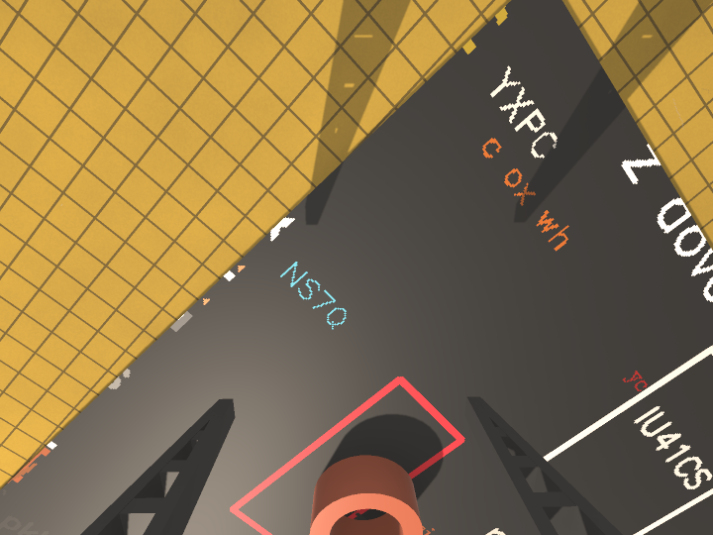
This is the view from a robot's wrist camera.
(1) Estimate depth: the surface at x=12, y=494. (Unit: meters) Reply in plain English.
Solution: The distance from the camera to the surface at x=12, y=494 is 0.156 meters.
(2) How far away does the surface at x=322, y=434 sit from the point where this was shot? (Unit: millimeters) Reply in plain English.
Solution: From where the picture was taken, the surface at x=322, y=434 is about 151 millimeters away.
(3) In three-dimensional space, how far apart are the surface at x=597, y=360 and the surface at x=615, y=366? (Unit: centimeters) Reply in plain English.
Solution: The estimated distance from the surface at x=615, y=366 to the surface at x=597, y=360 is 0.9 centimeters.
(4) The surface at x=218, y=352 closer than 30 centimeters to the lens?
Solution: Yes.
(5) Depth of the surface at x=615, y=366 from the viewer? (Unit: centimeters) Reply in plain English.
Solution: From the lens, the surface at x=615, y=366 is about 14.5 centimeters away.
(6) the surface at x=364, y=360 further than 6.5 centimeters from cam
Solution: Yes.
